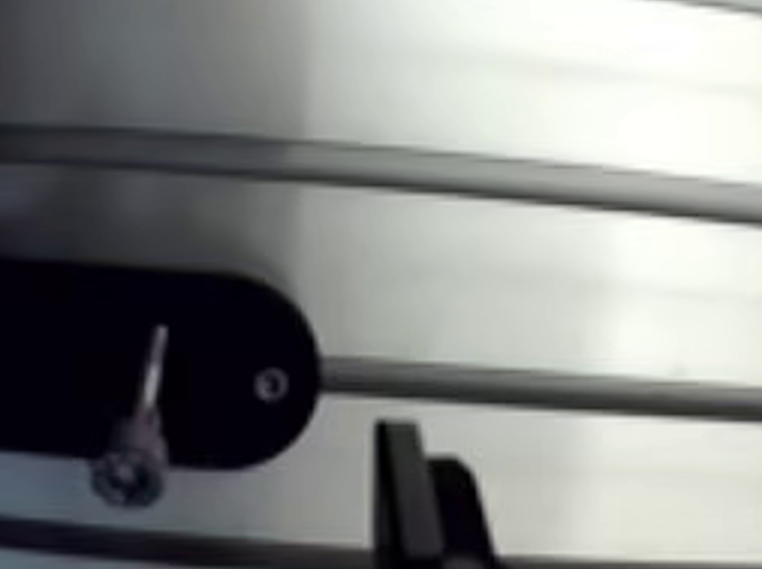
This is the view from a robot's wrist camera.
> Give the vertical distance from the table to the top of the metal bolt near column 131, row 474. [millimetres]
54
